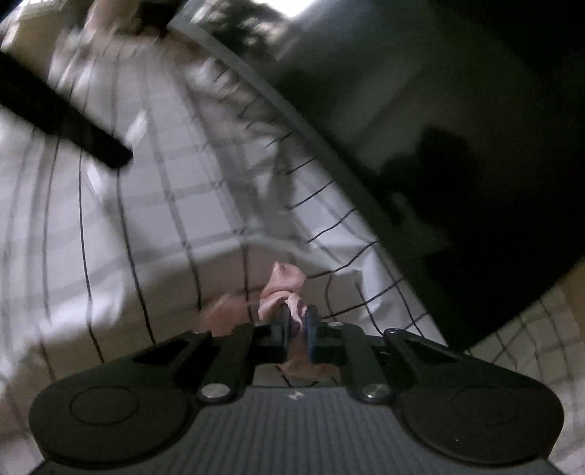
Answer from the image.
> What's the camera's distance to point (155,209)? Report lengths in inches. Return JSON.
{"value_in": 6.2}
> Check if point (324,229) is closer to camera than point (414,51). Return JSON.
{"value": false}
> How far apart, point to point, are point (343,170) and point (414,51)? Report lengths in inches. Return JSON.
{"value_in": 4.4}
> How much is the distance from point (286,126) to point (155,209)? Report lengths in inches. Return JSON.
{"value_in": 5.6}
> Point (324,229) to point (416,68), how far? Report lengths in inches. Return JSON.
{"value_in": 7.0}
